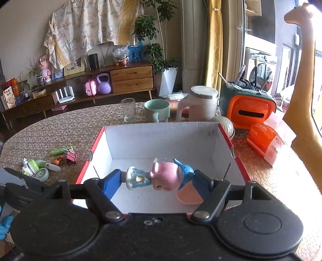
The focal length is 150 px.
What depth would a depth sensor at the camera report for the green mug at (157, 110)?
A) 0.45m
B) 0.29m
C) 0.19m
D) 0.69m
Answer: A
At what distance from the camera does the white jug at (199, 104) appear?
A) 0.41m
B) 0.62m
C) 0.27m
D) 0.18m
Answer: A
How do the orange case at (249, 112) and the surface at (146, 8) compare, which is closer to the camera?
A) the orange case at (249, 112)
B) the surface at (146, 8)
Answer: A
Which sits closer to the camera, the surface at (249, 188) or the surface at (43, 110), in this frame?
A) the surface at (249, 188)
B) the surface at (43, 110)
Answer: A
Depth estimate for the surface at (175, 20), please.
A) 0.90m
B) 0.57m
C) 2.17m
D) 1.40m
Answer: D
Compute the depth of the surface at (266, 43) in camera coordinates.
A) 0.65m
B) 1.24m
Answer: B
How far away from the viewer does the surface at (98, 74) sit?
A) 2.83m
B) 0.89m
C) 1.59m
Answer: C
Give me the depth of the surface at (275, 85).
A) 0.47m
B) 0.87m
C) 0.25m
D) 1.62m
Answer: D
